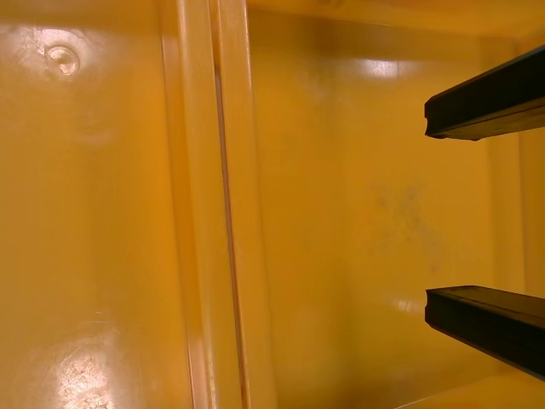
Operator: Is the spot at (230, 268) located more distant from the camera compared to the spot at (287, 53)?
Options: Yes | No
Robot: No
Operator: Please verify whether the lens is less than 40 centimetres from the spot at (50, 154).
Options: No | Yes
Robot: Yes
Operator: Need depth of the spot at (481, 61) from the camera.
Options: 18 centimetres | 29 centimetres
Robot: 29 centimetres
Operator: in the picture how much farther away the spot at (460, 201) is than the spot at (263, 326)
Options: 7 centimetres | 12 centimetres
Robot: 12 centimetres
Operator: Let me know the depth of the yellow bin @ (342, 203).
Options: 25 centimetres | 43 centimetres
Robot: 25 centimetres
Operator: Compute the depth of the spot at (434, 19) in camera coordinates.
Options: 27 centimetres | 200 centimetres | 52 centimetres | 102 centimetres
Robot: 27 centimetres
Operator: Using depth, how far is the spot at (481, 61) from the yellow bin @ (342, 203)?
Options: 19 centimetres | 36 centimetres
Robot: 19 centimetres
